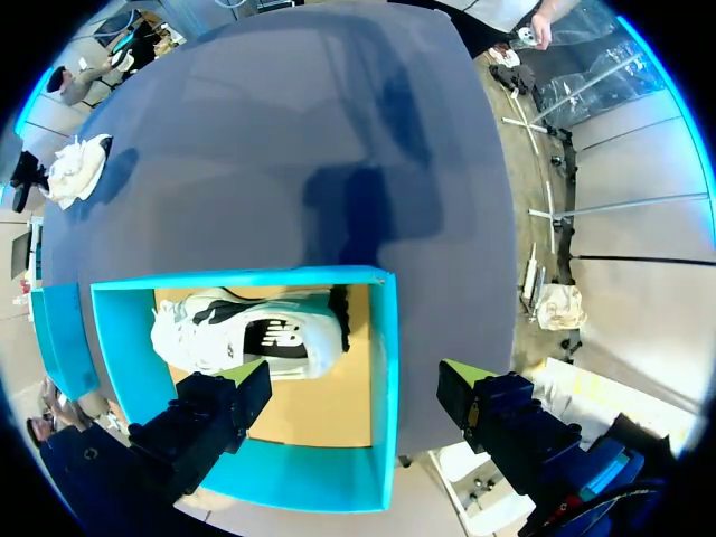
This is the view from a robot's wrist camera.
### For this image, determine the depth of the spot at (550,347).
1166 millimeters

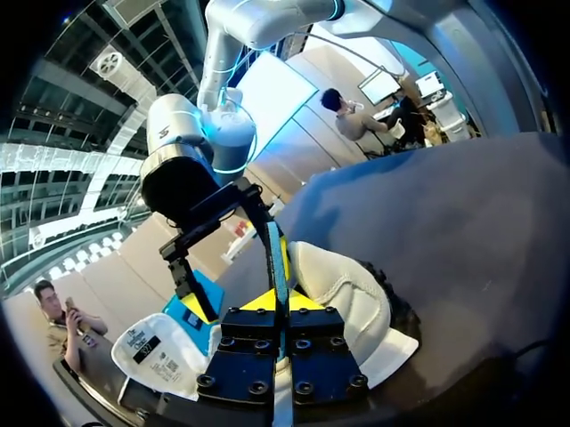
### For this image, determine the depth of the spot at (242,294).
491 millimeters

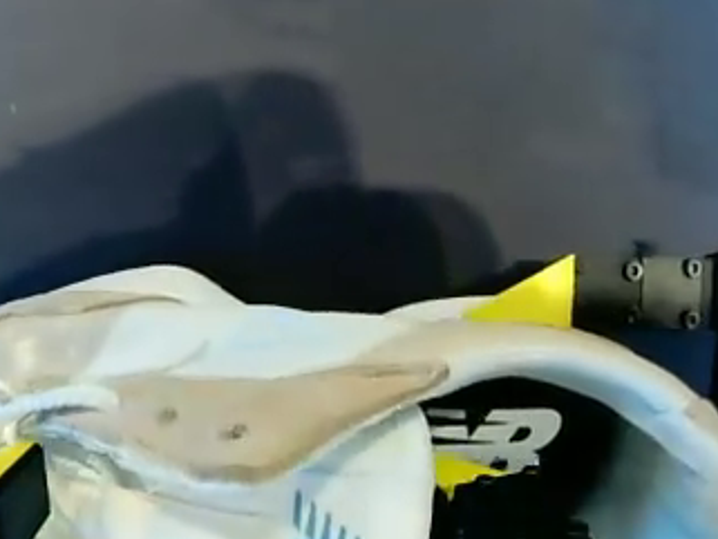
### For this image, determine the depth of the spot at (197,269).
171 millimeters

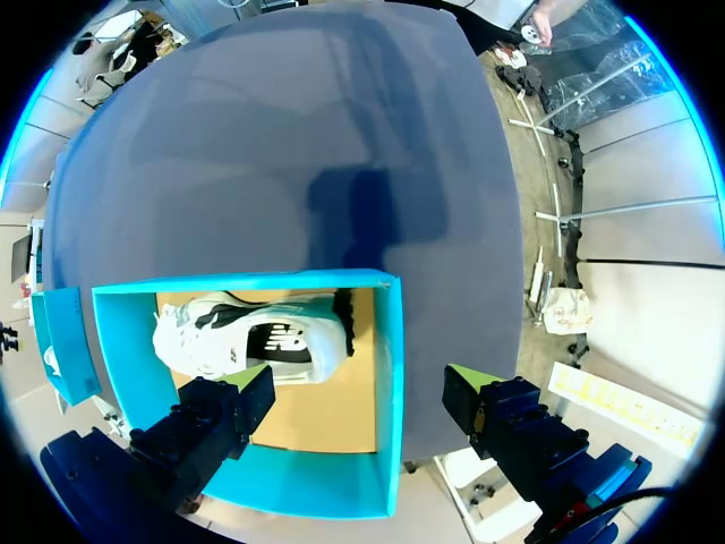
### For this image, determine the depth of the spot at (352,169).
297 millimeters

